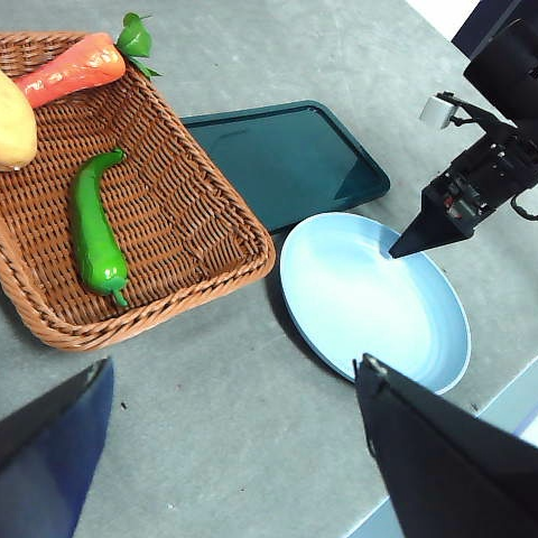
Operator: Select the object closer to the gripper's fingertips: the carrot or the wicker basket at (207, 263).
Robot: the wicker basket
Operator: In the photo, does the wicker basket at (207, 263) lie right or left of the pepper?
Robot: right
Operator: Taking the pepper as the starting point, is the carrot up or down in the frame?
Robot: up
